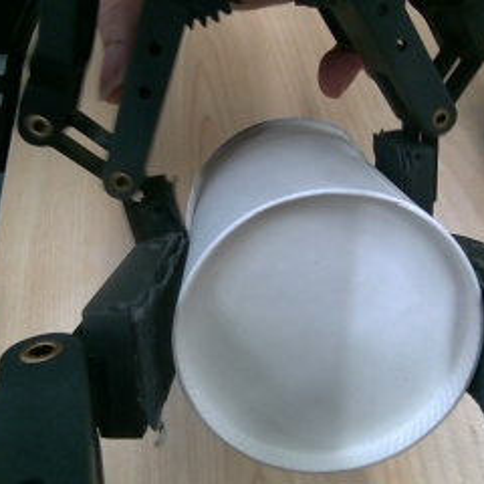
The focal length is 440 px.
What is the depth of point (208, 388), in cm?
7.6
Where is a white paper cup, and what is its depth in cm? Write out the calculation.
Location: (329, 327)
Opposite edges: (202, 418), (408, 203)
Size in the image = √((408 - 202)² + (418 - 203)²) = 298 px
True size ≈ 5.0 cm
Distance from the camera = focal length × true size / size in the image = 440 × 5.0 / 298 = 7.4 cm
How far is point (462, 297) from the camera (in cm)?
7.4
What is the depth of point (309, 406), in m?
0.08
